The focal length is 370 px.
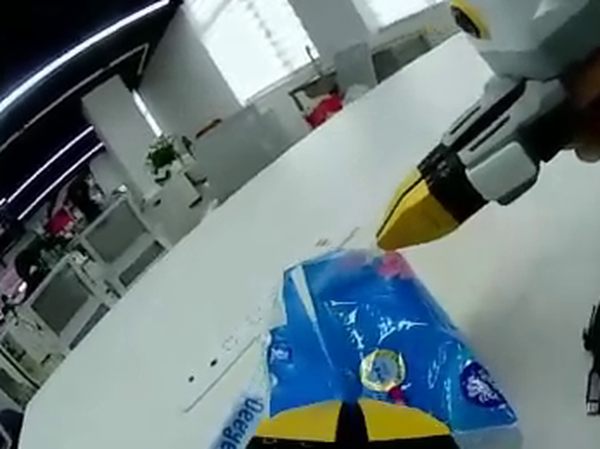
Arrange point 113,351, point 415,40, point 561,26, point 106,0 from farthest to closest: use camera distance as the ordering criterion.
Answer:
point 106,0 > point 415,40 > point 113,351 > point 561,26

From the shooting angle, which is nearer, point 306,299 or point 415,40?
point 306,299

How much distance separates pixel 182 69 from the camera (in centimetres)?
509.6

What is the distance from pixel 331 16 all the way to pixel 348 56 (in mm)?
823

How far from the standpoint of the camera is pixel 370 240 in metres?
0.404

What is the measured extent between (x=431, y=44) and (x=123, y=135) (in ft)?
16.161

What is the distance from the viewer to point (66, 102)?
4.731 m

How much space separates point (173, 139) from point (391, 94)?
305.0 centimetres

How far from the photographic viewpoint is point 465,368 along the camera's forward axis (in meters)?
0.116

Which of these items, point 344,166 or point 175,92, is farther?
point 175,92

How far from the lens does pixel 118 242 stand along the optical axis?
2241 millimetres

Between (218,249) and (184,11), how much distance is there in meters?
4.802

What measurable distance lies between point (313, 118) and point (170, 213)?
54.79 inches

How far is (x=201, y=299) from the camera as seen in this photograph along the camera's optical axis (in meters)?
0.546

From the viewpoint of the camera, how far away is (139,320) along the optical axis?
642mm

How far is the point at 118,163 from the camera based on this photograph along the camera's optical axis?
211.43 inches

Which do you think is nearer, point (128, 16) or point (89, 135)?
point (128, 16)

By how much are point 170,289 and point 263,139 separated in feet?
5.802

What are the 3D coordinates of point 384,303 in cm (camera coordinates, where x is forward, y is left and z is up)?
(14.8, -3.5, -3.3)

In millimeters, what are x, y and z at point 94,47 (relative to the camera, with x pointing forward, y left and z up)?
(3944, 2857, 2332)

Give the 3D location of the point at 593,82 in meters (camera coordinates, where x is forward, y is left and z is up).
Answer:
(0.122, -0.136, 0.070)

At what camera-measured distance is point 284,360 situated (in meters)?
0.141

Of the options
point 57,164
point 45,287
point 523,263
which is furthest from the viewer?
point 57,164
